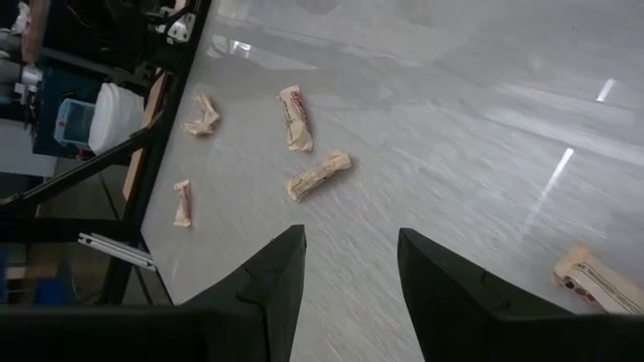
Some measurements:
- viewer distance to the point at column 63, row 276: 357.5 cm
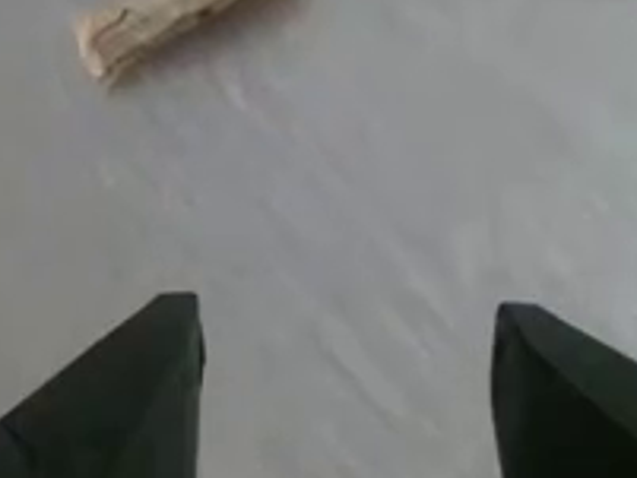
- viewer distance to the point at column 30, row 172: 36.0 cm
